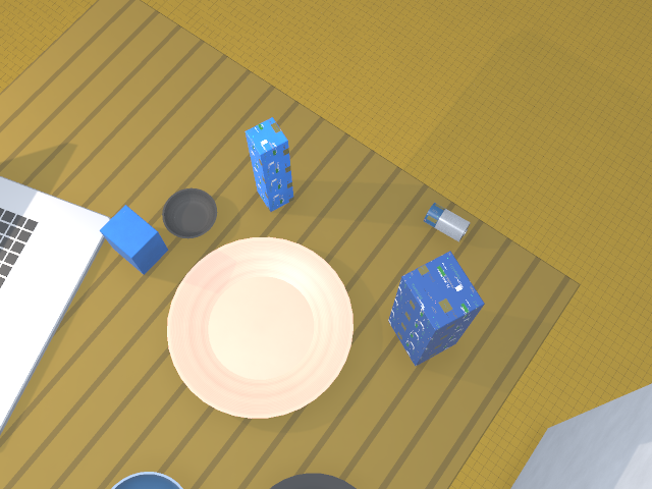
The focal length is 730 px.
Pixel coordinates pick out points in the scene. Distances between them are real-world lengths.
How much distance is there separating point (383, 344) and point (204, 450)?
0.285m

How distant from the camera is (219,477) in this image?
973 millimetres

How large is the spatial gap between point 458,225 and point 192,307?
1.321ft

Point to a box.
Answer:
(434, 308)

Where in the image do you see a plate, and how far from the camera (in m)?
(260,327), 1.041 m

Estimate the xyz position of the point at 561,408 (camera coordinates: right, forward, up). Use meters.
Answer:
(0.578, 1.792, -0.400)

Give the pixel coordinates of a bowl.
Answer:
[189,213]

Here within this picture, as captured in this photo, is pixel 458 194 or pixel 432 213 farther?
pixel 458 194

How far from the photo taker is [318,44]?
217.2 centimetres

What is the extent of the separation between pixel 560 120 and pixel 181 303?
1.424m

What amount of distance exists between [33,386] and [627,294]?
58.19 inches

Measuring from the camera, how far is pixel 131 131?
3.802 ft

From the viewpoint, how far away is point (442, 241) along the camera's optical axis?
3.582ft

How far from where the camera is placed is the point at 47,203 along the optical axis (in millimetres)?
1102

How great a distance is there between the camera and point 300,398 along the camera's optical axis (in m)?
0.992

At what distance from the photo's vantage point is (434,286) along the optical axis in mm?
853

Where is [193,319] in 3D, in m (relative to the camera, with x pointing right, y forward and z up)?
(-0.189, 1.039, -0.106)

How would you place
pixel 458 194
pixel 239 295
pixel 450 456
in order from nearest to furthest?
pixel 450 456 < pixel 239 295 < pixel 458 194

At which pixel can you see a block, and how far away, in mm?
(134, 239), 1014 mm

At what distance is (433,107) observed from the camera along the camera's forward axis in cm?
209.5

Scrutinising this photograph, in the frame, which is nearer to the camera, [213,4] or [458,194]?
[458,194]
